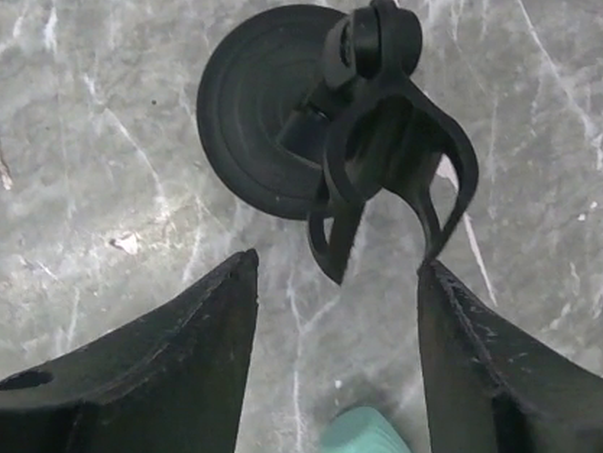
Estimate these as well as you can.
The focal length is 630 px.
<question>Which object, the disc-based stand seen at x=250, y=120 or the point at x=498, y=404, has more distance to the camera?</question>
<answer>the disc-based stand seen at x=250, y=120</answer>
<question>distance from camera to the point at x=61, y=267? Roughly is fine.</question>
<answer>13 in</answer>
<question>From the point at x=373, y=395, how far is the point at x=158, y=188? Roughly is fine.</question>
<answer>6 in</answer>
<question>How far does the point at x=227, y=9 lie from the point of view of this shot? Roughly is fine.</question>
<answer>13 in</answer>
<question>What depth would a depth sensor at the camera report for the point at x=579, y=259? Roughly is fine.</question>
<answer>14 in</answer>
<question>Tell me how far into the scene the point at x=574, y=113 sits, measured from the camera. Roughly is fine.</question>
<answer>14 in</answer>
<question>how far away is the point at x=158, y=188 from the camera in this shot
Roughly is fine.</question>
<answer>13 in</answer>
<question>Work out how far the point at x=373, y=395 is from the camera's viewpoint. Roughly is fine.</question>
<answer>14 in</answer>
